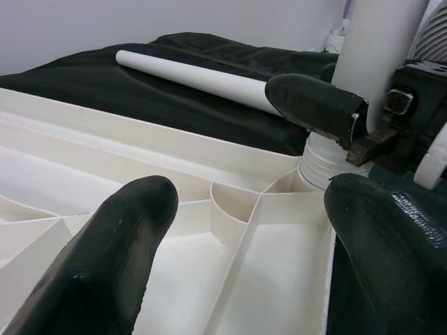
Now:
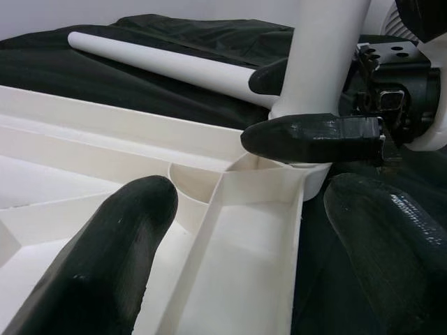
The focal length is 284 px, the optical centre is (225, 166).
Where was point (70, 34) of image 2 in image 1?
[117, 52]
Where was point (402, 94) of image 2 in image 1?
moved
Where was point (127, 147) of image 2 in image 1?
[163, 167]
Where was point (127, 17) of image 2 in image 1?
[166, 35]
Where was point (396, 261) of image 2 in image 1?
on the gripper
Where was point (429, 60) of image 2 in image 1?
out of view
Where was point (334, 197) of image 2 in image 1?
on the gripper
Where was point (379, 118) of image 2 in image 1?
moved
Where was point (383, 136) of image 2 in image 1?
moved
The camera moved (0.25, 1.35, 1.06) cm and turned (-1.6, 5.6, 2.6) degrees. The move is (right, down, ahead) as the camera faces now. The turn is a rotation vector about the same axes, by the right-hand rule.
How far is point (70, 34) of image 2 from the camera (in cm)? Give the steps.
Match in image 1: (117, 52)
Lens distortion: small
With the camera's turn undone = (117, 52) rotated by (1.6, -5.6, -2.6) degrees = (77, 43)
Shift in y = 43 − 34 = 9 px, too small to triangulate
Depth ≈ 53.9 cm
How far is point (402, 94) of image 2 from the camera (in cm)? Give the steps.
Match in image 1: it moved, so can't triangulate
Depth ≈ 14.2 cm
